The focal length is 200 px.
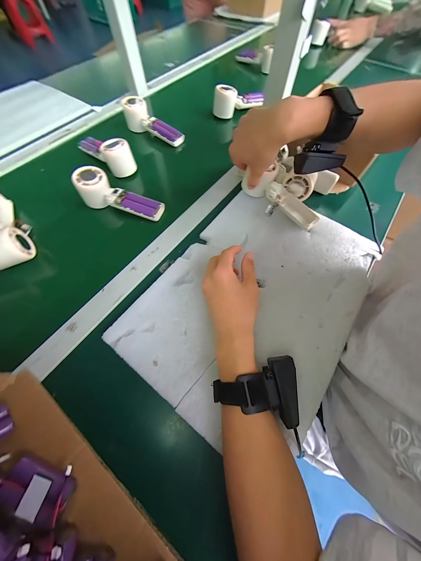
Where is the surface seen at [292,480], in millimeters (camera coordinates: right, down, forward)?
(80, 193, 189)

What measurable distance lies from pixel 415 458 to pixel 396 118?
0.367 meters

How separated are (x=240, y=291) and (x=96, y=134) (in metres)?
0.612

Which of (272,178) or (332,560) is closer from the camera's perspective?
(332,560)

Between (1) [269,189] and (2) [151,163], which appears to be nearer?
(1) [269,189]

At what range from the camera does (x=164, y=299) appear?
30.1cm

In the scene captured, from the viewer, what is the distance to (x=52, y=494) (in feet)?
0.645

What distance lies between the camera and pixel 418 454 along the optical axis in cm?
15.0

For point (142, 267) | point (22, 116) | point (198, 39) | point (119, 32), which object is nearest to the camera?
point (142, 267)

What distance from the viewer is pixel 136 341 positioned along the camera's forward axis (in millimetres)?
273

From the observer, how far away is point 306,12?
0.973 ft

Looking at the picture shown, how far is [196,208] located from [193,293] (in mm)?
188

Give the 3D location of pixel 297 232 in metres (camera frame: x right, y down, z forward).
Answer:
(0.161, -0.089, 0.361)

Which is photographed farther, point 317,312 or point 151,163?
point 151,163

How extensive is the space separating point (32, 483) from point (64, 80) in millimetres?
1185

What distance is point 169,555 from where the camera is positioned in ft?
0.626

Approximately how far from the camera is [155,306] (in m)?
0.296

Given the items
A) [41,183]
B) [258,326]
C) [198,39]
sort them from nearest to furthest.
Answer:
[258,326], [41,183], [198,39]

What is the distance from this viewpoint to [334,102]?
239mm

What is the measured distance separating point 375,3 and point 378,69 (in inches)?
28.40

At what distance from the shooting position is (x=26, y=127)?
0.546 meters

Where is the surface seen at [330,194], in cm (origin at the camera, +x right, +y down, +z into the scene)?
(25.1, -18.1, 41.1)

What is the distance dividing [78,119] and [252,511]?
2.711 ft
